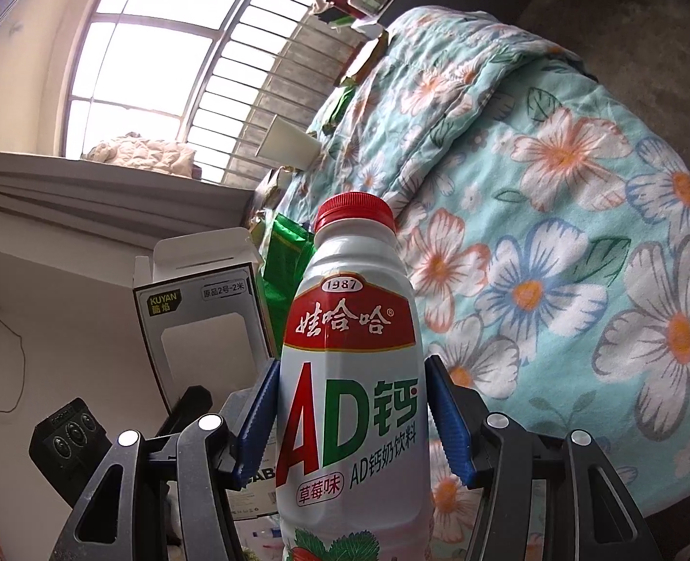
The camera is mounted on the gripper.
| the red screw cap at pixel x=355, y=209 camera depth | 5 in. |
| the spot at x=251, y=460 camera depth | 3 in. |
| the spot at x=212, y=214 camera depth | 58 in. |
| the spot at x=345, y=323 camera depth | 4 in. |
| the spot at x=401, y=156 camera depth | 9 in. |
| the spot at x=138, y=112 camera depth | 67 in. |
